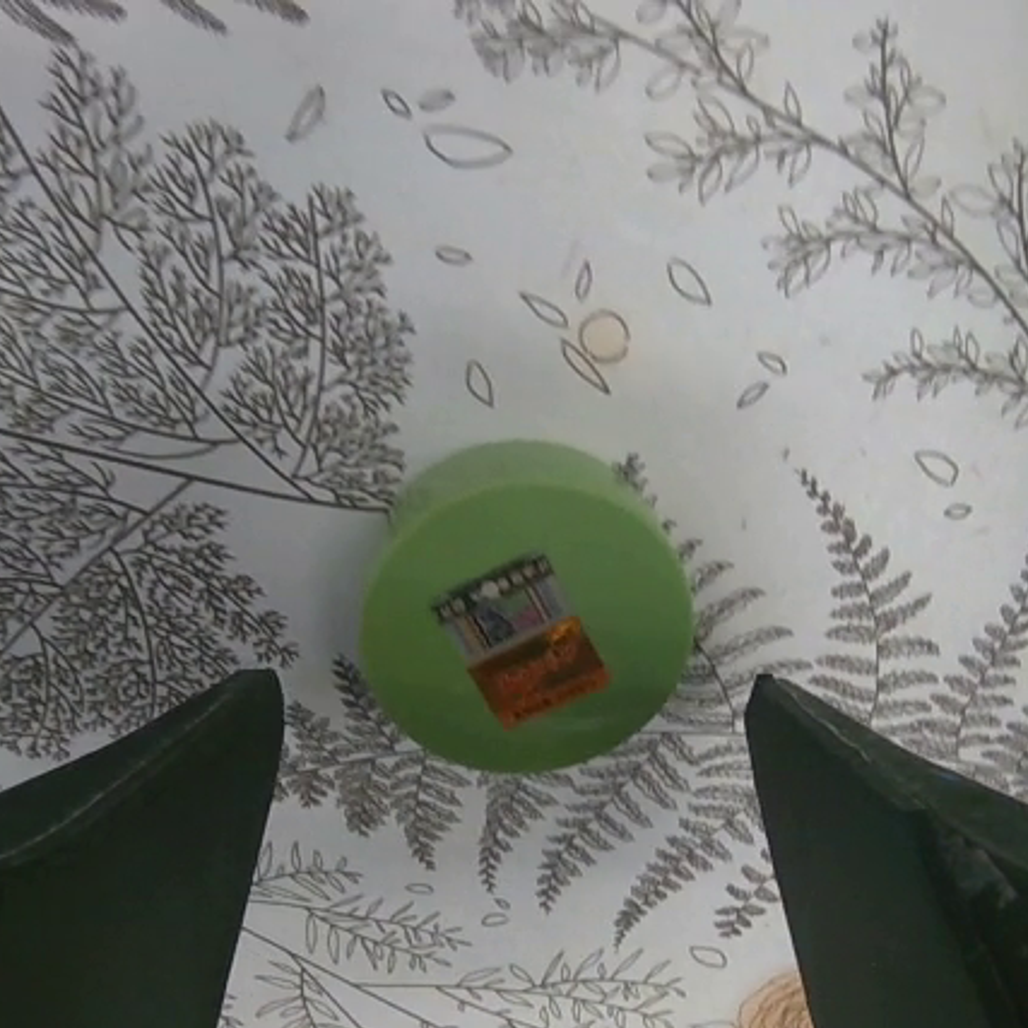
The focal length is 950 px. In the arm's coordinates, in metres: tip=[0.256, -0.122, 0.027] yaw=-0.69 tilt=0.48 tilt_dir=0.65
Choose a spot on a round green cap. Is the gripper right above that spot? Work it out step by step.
Round green cap: at (528, 600)
Where the gripper would land: (514, 700)
Gap right in the image ≈ 0.001 m
Gap up in the image ≈ 0.021 m
Image right, in the arm's axes = (cos(yaw), sin(yaw)) = (cos(-0.69), sin(-0.69)) = (0.771, -0.637)
Image up, in the arm's axes = (-sin(yaw), cos(yaw)) = (0.637, 0.771)
Move = gap right * image right + gap up * image up = 0.001 * (0.771, -0.637) + 0.021 * (0.637, 0.771) = (0.014, 0.016) m
Goal = tip + move = (0.256, -0.122) + (0.014, 0.016) = (0.270, -0.106) m
Length of the move = sqrt(0.014^2 + 0.016^2) = 0.021 m
Lined up (within 0.02 m)? 0.021 >= 0.02, so no
